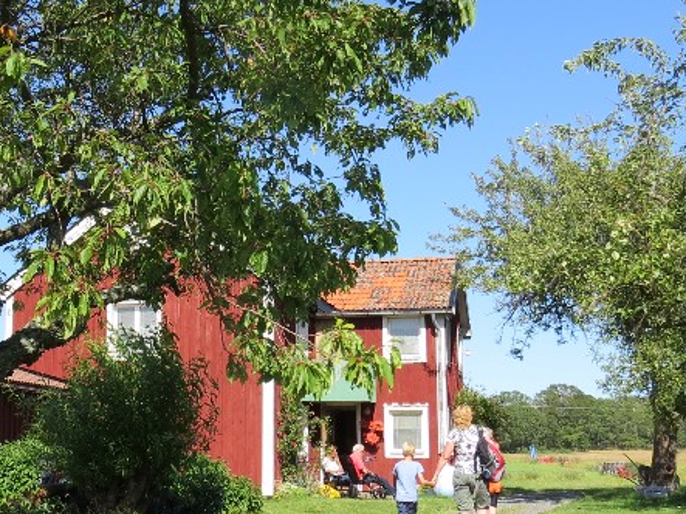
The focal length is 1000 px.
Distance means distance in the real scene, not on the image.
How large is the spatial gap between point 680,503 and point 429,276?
1035 centimetres

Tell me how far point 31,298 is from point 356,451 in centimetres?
919

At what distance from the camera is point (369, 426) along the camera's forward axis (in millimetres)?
30674

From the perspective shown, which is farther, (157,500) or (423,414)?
(423,414)

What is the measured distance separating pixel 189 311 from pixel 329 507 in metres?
6.24

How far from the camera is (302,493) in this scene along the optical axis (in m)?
24.9

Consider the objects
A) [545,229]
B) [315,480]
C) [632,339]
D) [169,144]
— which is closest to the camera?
[169,144]

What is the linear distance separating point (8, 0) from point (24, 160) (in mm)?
2459

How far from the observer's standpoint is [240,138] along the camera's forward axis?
8469 mm

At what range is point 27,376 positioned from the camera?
906 inches

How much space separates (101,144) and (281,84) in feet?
4.65

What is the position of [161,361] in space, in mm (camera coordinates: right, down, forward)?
(-2689, 1551, 14621)

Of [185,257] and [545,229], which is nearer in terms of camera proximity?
[185,257]

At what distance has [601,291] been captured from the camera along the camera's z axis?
509 inches

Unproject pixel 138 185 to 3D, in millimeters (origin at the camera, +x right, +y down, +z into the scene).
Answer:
(-1327, -469, 6410)

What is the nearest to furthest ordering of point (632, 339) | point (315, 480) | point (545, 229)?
1. point (632, 339)
2. point (545, 229)
3. point (315, 480)

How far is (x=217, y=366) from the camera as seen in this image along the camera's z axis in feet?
82.1

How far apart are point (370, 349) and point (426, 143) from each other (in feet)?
14.0

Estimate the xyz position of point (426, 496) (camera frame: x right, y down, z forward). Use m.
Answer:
(2.18, 6.31, 26.50)

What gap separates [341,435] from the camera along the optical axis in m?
32.2

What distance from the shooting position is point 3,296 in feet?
32.2

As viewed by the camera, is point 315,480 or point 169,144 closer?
point 169,144

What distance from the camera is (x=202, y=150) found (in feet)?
23.6
